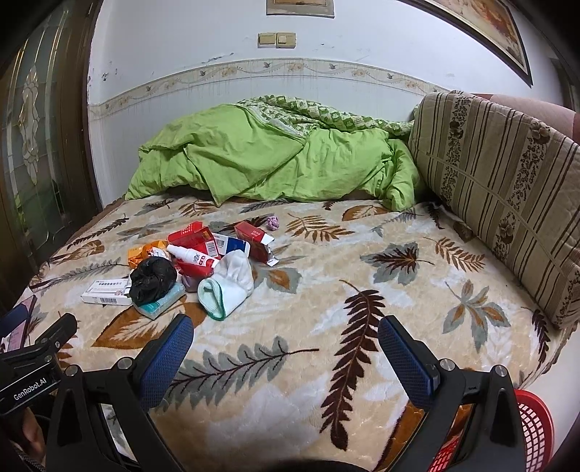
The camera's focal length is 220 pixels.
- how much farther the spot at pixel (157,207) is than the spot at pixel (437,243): 18.1 centimetres
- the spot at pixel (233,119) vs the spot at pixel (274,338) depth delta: 40.2 centimetres
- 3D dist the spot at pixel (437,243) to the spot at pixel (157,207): 81.3 centimetres
